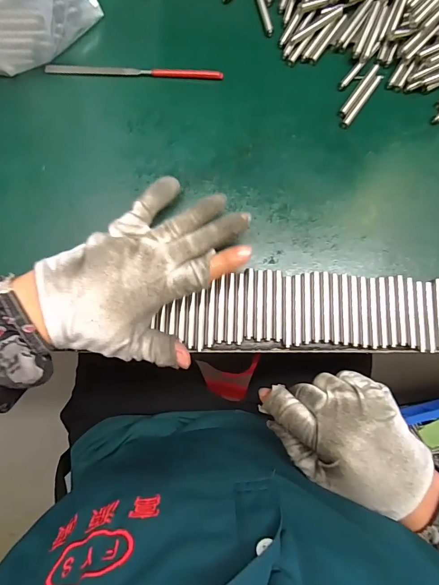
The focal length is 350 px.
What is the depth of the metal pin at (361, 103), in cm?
32.4
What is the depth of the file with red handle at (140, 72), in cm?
32.4
